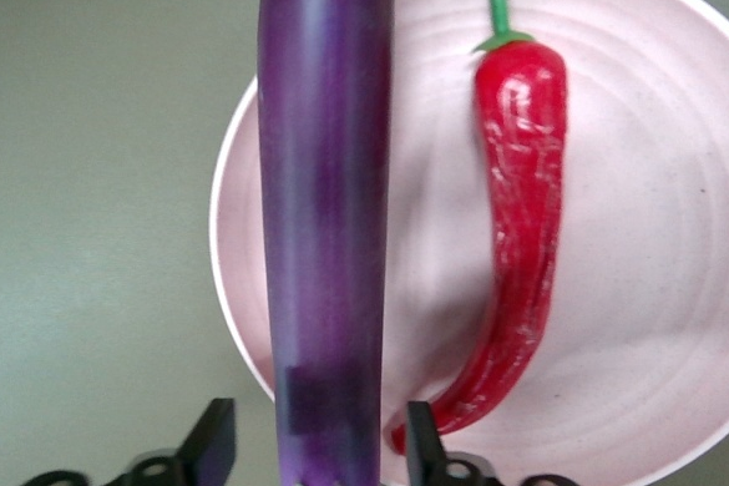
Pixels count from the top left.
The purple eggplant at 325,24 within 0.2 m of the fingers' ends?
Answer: yes
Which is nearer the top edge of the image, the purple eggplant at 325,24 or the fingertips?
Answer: the purple eggplant at 325,24
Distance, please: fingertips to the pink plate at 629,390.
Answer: 4.4 in
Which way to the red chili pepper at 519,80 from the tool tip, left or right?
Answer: right
